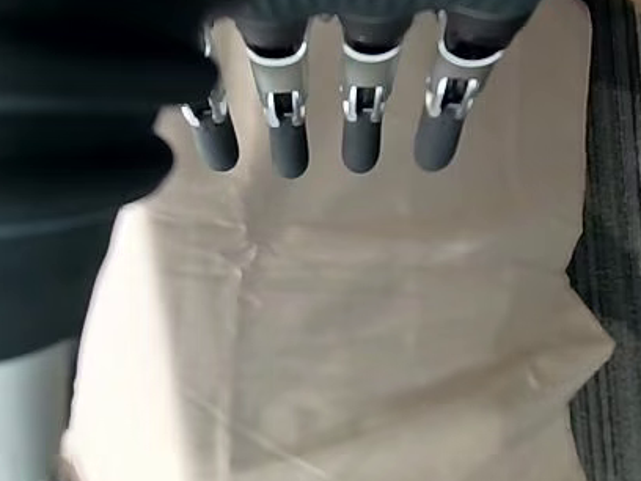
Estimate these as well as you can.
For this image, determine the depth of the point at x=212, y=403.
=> 8.7 inches
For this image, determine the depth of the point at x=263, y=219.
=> 9.3 inches
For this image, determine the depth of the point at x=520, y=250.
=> 15.0 inches
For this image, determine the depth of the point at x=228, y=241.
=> 8.8 inches
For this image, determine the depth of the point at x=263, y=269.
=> 9.2 inches
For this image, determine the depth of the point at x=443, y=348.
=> 12.2 inches
